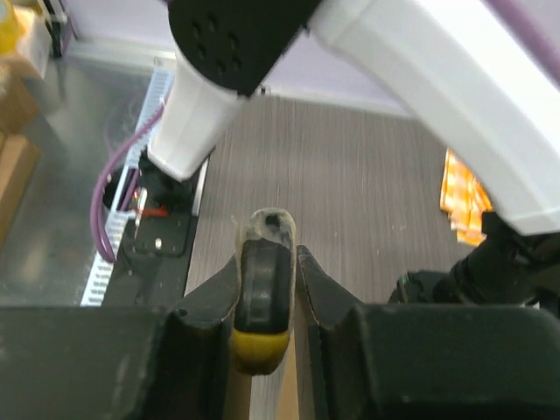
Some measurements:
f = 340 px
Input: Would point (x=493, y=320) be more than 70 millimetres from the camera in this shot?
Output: No.
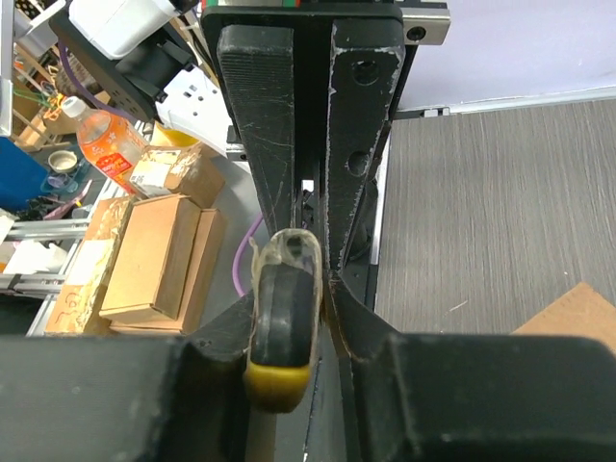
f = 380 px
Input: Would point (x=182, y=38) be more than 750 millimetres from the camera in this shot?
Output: No.
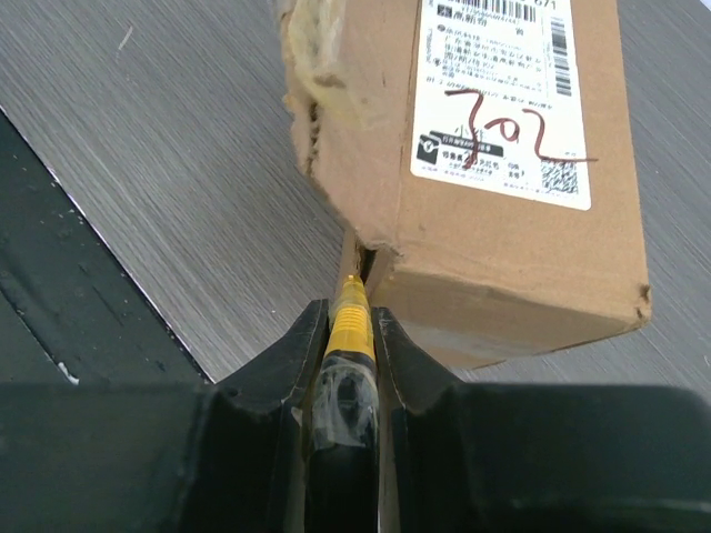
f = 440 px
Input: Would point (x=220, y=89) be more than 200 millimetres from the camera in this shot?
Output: Yes.
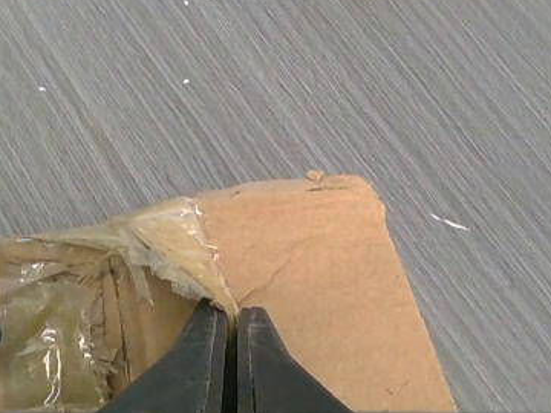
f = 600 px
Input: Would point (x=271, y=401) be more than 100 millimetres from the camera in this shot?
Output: No.
